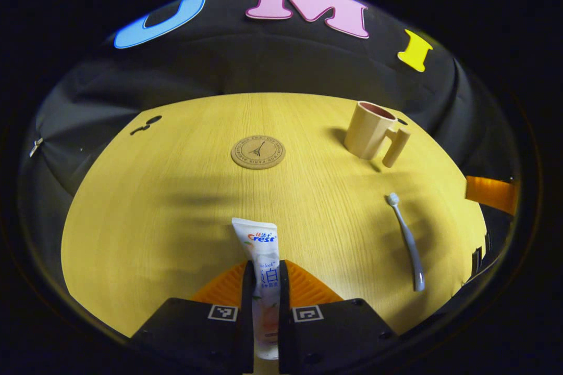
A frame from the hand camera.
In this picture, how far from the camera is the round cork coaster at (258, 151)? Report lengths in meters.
0.274 m

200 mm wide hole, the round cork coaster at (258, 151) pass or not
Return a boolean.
true

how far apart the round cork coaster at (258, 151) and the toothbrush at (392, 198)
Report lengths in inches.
9.4 in

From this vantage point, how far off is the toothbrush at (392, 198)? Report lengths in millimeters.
210 mm

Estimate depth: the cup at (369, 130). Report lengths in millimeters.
226 mm

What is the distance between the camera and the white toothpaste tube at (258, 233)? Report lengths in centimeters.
14.5 cm

